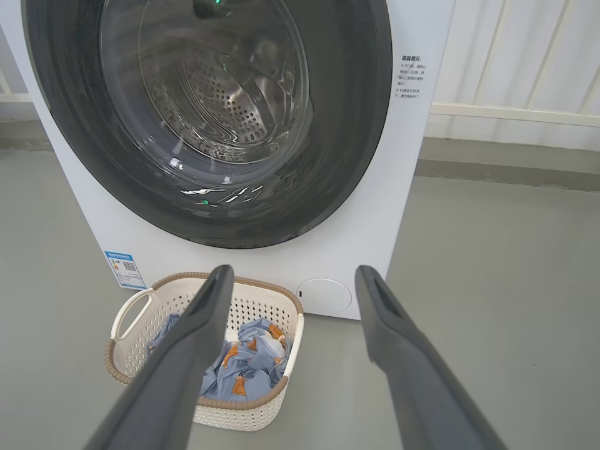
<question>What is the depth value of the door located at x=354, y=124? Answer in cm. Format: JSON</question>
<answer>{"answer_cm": 35.5}</answer>
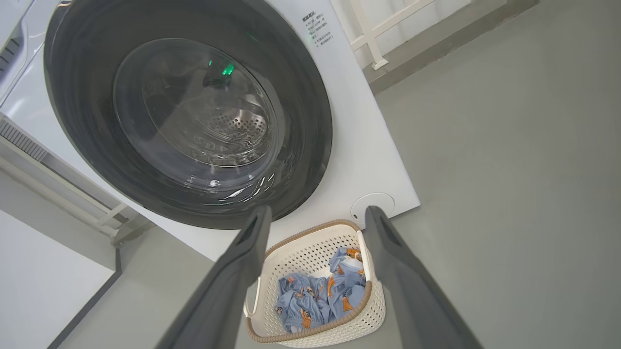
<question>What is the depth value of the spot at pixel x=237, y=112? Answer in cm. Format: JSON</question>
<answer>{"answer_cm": 44.9}</answer>
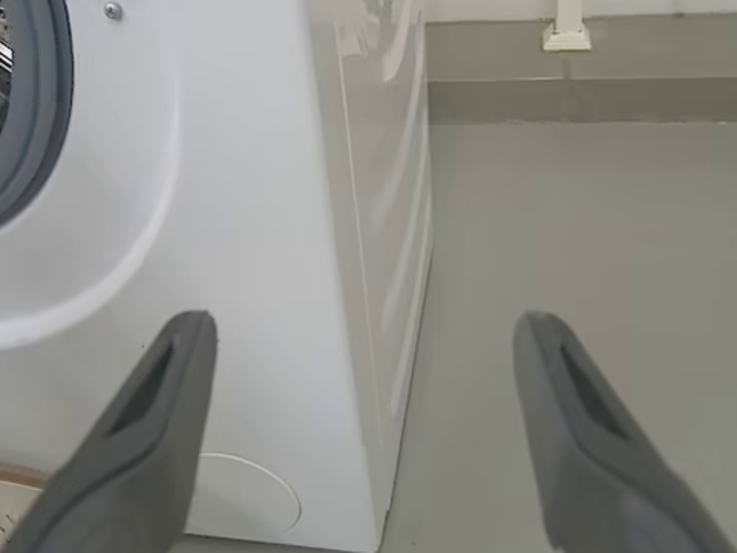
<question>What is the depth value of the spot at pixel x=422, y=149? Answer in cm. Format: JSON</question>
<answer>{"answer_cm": 72.4}</answer>
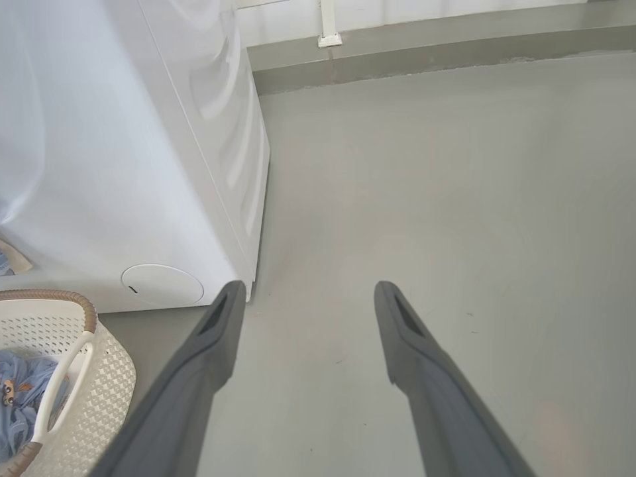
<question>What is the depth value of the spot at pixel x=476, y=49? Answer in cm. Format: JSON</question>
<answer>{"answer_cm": 89.3}</answer>
